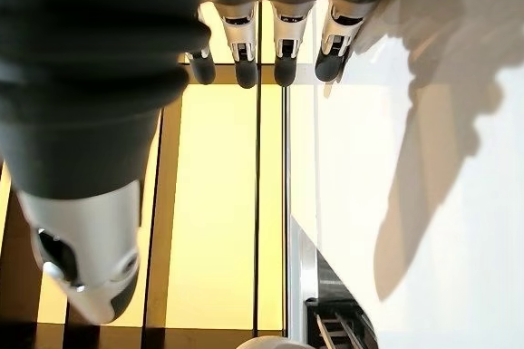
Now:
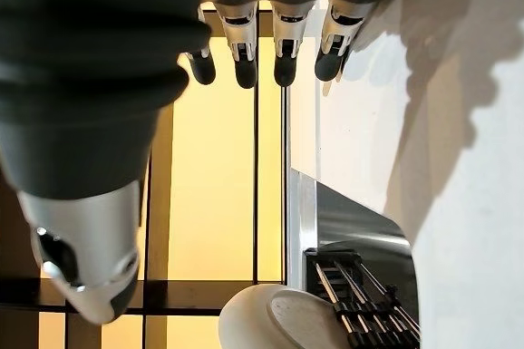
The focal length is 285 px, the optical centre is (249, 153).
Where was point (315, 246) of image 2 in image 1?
[315, 295]
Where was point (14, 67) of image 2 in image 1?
on the gripper
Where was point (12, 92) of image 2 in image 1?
on the gripper
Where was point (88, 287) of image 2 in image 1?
on the gripper
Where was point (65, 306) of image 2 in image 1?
out of view
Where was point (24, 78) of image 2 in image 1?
on the gripper
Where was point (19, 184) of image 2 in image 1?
on the gripper
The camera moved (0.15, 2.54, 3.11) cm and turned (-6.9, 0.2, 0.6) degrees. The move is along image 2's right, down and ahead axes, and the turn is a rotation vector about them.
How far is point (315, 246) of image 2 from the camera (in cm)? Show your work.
In image 1: (315, 295)
Lens distortion: small
Without the rotation = (315, 295) rotated by (6.9, -0.2, -0.6) degrees = (312, 254)
Shift in y = 254 − 246 = 8 px, too small to triangulate
Depth by eye ≈ 54.4 cm
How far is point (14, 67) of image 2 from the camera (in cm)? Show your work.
In image 1: it moves with the camera, so can't triangulate
Depth by eye ≈ 4.5 cm
